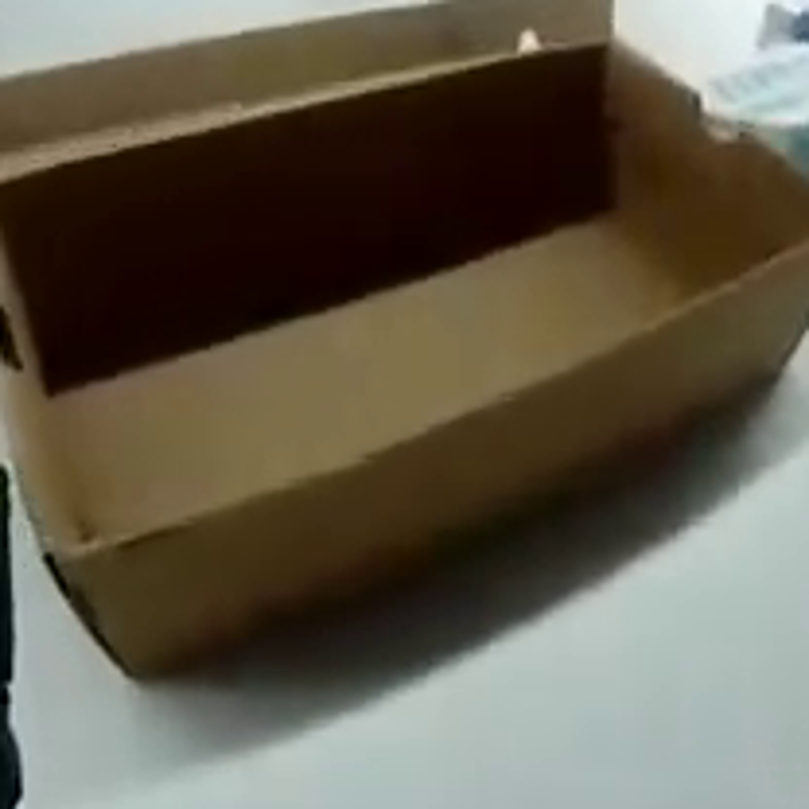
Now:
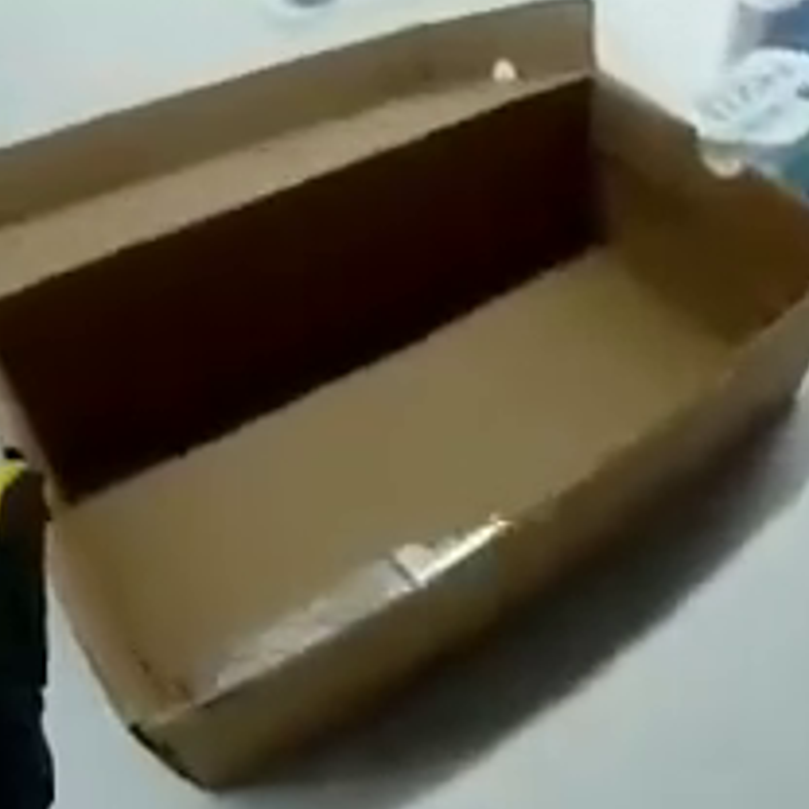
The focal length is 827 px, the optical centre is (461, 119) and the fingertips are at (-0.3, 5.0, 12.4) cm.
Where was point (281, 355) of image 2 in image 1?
[279, 278]
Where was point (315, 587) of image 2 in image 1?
[259, 476]
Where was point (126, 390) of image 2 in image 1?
[122, 293]
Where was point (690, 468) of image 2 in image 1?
[659, 416]
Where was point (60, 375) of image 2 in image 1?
[59, 264]
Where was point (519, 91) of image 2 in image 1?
[534, 51]
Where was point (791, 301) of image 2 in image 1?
[769, 256]
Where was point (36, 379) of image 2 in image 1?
[34, 259]
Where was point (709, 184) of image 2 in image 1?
[708, 149]
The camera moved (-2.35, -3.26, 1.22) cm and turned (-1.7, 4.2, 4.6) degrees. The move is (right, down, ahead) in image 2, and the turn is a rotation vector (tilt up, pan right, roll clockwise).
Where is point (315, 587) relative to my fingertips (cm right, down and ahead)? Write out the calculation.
In image 1: (259, 476)
Lens distortion: too large to triangulate
Depth by eye ~ 25.1 cm
Right of the camera ~ -5.1 cm
Down from the camera ~ 16.3 cm
Offset = (right, down, depth) - fingertips = (-5.1, 16.3, 25.1) - (-0.3, 5.0, 12.4) = (-4.8, 11.3, 12.7) cm
Is that point where the fingertips would close? no
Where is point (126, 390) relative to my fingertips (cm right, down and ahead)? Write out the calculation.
In image 1: (122, 293)
Lens distortion: too large to triangulate
Depth by eye ~ 27.8 cm
Right of the camera ~ -12.5 cm
Down from the camera ~ 10.1 cm
Offset = (right, down, depth) - fingertips = (-12.5, 10.1, 27.8) - (-0.3, 5.0, 12.4) = (-12.2, 5.1, 15.4) cm
Is that point where the fingertips would close? no
